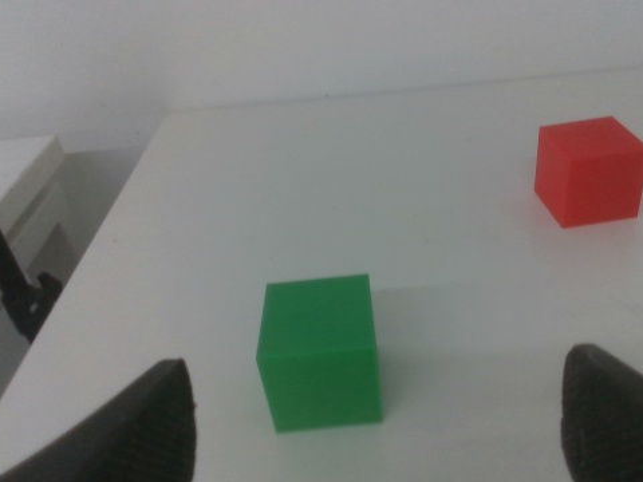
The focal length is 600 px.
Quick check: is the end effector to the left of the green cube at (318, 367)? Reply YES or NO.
NO
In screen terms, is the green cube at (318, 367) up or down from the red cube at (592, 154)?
down
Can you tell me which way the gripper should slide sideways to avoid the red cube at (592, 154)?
left
